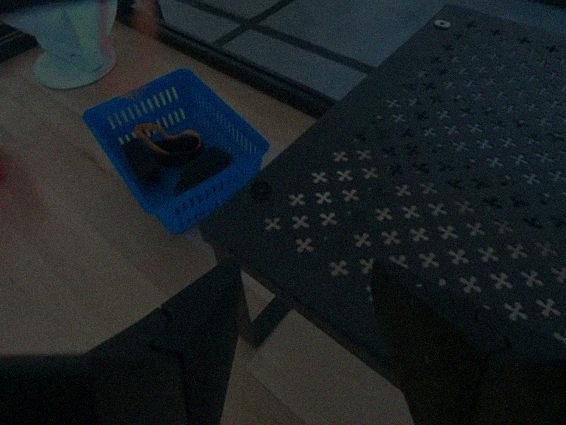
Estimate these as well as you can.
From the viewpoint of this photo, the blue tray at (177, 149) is 380 millimetres away.
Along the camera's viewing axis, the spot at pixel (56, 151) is 405 millimetres out.
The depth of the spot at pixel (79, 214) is 354 millimetres.
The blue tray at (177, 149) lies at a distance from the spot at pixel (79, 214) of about 110 millimetres.
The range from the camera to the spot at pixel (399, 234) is 150 millimetres.
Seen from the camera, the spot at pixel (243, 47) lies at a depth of 2050 millimetres.
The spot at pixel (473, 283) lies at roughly 137 millimetres from the camera.
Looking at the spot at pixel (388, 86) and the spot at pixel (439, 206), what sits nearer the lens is the spot at pixel (439, 206).
